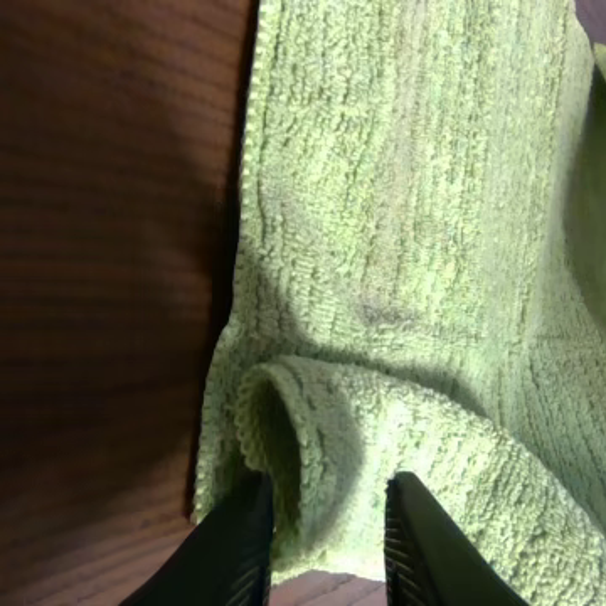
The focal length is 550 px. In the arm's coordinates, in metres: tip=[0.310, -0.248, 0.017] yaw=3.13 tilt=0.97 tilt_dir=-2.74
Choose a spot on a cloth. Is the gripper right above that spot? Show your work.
Cloth: at (505, 335)
Going straight down, the gripper lands at: (298, 490)
Gap right in the picture ~ 0.142 m
Gap up in the picture ~ 0.007 m
Picture right, in the arm's axes = (cos(yaw), sin(yaw)) = (cos(3.13), sin(3.13)) = (-1.000, 0.012)
Picture up, in the arm's axes = (-sin(yaw), cos(yaw)) = (-0.012, -1.000)
Move = gap right * picture right + gap up * picture up = 0.142 * (-1.000, 0.012) + 0.007 * (-0.012, -1.000) = (-0.142, -0.005) m
Goal = tip + move = (0.310, -0.248) + (-0.142, -0.005) = (0.168, -0.253) m
Distance to move = sqrt((-0.142)**2 + (-0.005)**2) = 0.142 m
Lined up (within 0.02 m)? 0.142 >= 0.02, so no
